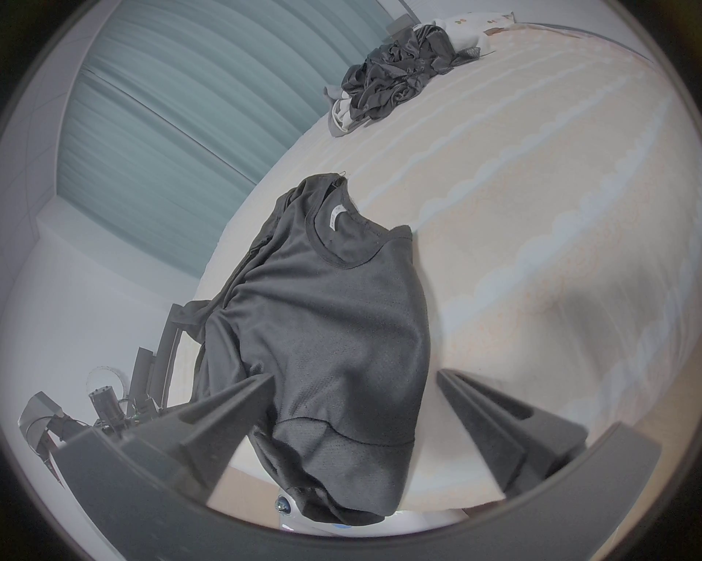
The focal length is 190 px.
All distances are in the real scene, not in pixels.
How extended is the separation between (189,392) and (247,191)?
1677 mm

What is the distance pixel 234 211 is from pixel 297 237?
185.7 cm

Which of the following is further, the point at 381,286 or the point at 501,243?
the point at 381,286

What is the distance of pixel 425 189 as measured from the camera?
150 millimetres

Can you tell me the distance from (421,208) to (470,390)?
132 mm

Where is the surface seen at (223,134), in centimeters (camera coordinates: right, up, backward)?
(-99.5, 114.5, -107.5)

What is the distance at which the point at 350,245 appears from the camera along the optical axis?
6.86 inches

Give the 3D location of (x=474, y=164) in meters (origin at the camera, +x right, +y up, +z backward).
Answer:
(0.103, 0.097, -0.125)

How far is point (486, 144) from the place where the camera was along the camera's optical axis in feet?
0.40

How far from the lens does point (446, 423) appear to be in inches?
2.91

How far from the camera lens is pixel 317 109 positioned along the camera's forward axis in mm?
1104

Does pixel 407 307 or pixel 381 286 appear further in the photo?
pixel 381 286

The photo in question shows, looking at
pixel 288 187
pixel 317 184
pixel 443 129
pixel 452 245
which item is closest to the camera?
pixel 452 245

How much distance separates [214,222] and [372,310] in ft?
7.18

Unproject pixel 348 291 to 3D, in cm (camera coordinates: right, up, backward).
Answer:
(-0.1, -0.8, -14.6)

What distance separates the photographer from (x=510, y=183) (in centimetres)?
9.9

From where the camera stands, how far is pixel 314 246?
21.3 centimetres

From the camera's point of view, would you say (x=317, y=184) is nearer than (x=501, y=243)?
No

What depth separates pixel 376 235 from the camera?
0.16m

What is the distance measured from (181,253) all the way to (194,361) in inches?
88.07

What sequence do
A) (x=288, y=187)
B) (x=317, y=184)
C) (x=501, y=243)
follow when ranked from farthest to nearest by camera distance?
(x=288, y=187)
(x=317, y=184)
(x=501, y=243)

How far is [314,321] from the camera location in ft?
0.51

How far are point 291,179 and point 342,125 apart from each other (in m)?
0.20
